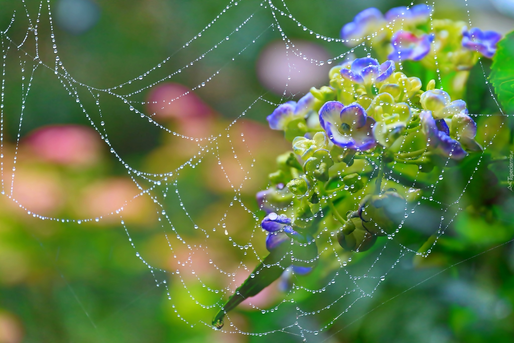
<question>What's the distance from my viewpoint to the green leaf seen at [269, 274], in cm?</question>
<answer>Roughly 17.6 cm from the viewpoint.</answer>
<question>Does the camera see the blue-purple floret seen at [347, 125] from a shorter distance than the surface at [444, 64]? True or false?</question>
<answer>true</answer>
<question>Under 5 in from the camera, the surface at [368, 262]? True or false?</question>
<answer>false</answer>
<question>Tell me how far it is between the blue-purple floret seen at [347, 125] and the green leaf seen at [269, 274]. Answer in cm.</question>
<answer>That's roughly 5.5 cm.</answer>
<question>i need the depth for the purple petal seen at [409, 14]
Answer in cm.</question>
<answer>21.8 cm.</answer>
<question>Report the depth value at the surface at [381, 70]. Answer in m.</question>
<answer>It's about 0.175 m away.</answer>
